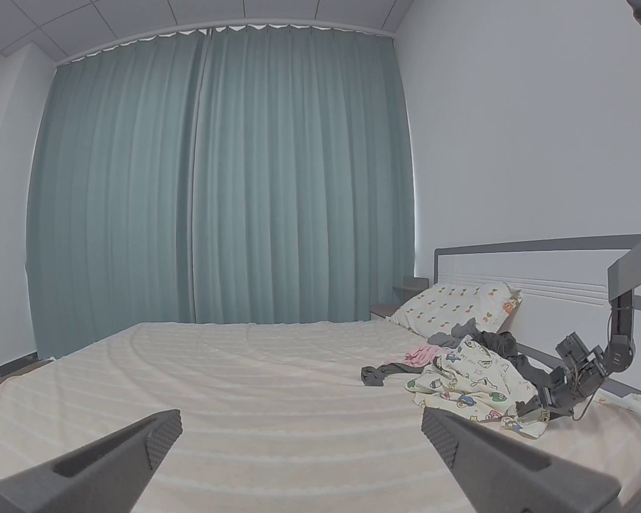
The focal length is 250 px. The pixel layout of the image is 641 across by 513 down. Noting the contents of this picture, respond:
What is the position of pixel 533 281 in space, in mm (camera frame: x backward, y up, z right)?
(-863, -75, 864)

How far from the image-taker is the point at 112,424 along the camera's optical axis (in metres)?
0.40

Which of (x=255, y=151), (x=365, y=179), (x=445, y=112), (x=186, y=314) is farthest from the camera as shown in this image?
(x=365, y=179)

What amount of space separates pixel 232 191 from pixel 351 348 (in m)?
1.36

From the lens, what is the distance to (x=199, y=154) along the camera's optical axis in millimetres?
1706

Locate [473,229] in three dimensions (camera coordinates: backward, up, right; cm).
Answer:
(-130.0, 16.0, 84.1)

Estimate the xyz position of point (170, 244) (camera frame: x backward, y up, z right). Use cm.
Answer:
(-164.0, 10.4, -106.0)

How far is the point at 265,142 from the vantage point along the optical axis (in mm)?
1810

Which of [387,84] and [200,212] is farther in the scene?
[387,84]

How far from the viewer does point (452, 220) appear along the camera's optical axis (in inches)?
58.88

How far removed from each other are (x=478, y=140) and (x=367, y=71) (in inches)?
51.32

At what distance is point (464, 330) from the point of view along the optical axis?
0.86 metres

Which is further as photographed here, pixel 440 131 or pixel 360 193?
pixel 360 193

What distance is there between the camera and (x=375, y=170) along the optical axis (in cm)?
196.1

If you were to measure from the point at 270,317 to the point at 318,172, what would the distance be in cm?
111.7

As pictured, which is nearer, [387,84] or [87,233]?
[87,233]

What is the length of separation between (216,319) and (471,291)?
1.61 metres

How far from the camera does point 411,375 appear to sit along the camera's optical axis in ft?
2.46

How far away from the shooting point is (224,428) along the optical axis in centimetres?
45.6

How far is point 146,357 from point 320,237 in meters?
1.34

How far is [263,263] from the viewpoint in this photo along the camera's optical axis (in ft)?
5.83

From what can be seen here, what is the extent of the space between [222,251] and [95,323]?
1.20m

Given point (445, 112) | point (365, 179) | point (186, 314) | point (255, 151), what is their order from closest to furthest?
point (445, 112), point (186, 314), point (255, 151), point (365, 179)
